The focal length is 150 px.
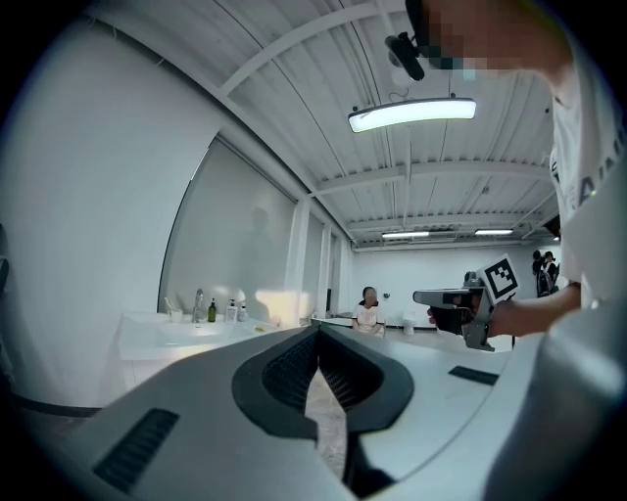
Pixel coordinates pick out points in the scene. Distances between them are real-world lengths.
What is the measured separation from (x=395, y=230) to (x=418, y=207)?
98.9cm

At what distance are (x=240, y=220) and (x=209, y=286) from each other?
0.767 m

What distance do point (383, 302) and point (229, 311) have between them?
4280 millimetres

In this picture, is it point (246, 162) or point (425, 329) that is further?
point (425, 329)

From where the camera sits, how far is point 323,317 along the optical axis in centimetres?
273.1

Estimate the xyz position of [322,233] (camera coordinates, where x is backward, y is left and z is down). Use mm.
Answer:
(-3251, -183, -396)

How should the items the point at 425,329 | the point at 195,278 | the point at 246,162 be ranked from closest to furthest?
the point at 195,278
the point at 246,162
the point at 425,329

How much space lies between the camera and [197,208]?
110.7 cm

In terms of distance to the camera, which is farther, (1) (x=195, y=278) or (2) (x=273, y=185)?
(2) (x=273, y=185)

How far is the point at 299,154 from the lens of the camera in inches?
73.07

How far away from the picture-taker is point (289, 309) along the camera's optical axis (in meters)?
2.018

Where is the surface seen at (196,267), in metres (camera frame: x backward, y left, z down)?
(-1.095, 1.037, 0.145)

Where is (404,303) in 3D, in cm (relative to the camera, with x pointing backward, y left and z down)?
(-386.1, -265.3, 156.6)

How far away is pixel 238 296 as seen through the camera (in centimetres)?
146.3

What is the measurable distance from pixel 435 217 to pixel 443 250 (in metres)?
1.678

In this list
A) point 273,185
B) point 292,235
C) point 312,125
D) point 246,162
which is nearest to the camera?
point 312,125

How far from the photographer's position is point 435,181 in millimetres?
1898

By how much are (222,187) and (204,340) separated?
139.9 cm

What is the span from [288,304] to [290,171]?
1.961 metres

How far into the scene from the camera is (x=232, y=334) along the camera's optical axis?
3.053 ft

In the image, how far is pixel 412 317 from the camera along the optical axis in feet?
11.292

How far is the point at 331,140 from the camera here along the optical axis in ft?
5.233

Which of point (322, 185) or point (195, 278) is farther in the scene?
point (322, 185)
